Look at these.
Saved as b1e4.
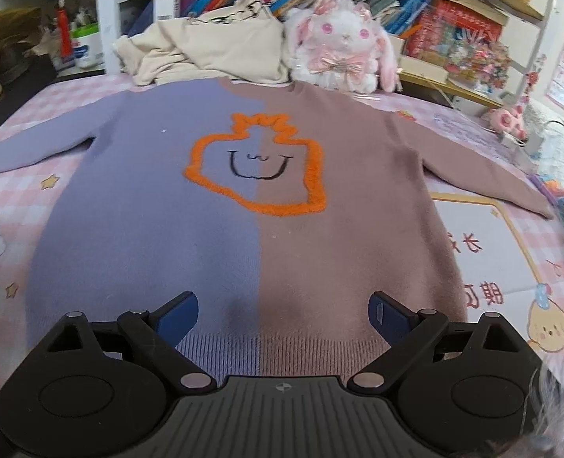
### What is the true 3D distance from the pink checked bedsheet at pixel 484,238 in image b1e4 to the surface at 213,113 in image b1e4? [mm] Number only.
371

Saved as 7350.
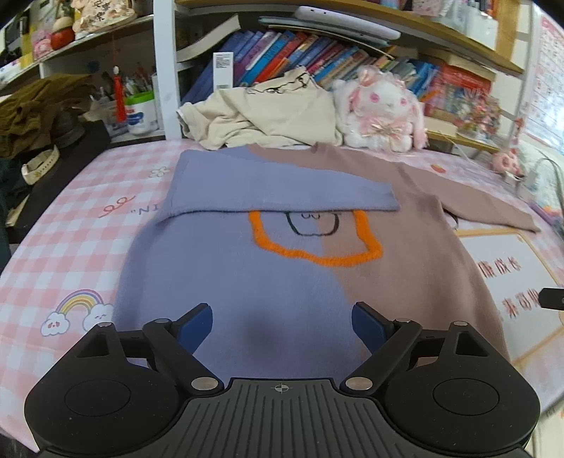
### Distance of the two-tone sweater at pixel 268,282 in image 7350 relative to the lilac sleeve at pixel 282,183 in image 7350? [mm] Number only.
171

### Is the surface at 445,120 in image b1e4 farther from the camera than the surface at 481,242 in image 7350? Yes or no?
Yes.

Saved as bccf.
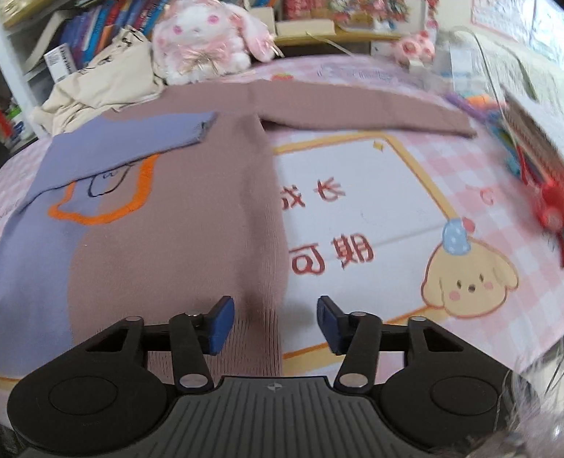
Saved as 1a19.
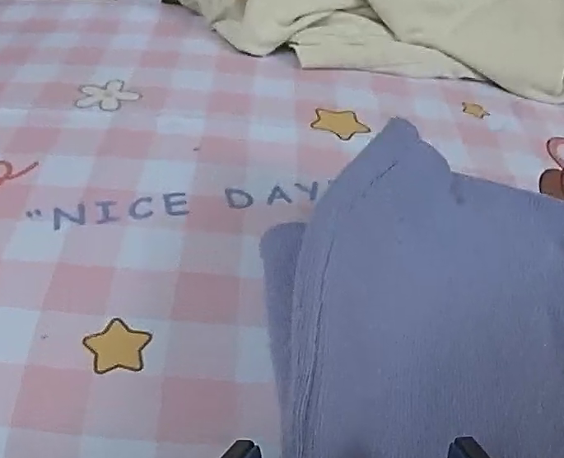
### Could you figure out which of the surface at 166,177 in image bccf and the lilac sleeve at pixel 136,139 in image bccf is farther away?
lilac sleeve at pixel 136,139 in image bccf

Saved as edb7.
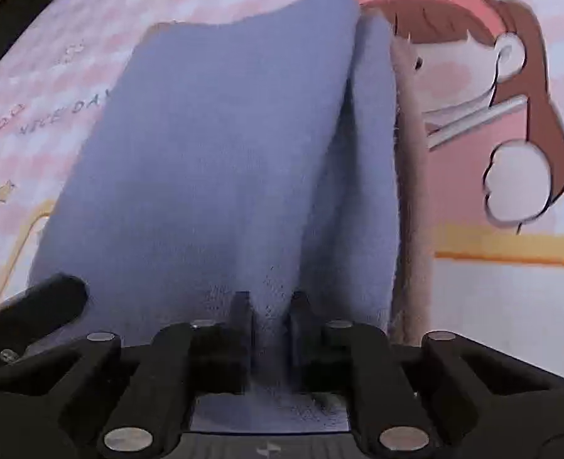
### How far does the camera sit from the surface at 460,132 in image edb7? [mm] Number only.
221

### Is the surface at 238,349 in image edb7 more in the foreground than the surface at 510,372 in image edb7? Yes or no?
No.

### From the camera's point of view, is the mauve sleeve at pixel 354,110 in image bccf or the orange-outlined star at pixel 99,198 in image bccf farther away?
mauve sleeve

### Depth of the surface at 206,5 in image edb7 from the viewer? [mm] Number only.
387

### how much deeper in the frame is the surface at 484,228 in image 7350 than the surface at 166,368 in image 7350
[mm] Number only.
265

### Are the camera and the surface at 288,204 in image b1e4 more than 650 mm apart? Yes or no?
No.

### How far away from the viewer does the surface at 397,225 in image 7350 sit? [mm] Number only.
306

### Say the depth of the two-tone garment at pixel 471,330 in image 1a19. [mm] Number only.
194

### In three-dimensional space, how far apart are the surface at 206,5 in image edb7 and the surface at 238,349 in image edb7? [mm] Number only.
374

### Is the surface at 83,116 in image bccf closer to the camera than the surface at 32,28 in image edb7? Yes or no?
Yes.

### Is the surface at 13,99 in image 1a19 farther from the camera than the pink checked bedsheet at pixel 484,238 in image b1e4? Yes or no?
Yes.

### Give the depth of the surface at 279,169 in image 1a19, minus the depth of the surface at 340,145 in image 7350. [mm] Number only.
-180

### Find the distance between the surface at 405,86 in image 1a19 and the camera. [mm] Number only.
421

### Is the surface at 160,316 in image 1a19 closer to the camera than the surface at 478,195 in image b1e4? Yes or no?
Yes.

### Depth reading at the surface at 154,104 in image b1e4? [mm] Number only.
358

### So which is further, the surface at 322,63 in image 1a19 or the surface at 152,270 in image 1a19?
surface at 322,63 in image 1a19

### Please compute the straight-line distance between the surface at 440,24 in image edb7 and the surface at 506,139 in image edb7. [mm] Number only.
101

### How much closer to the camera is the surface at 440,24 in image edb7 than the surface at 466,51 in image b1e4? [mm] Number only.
220

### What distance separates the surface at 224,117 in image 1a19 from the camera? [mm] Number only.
355

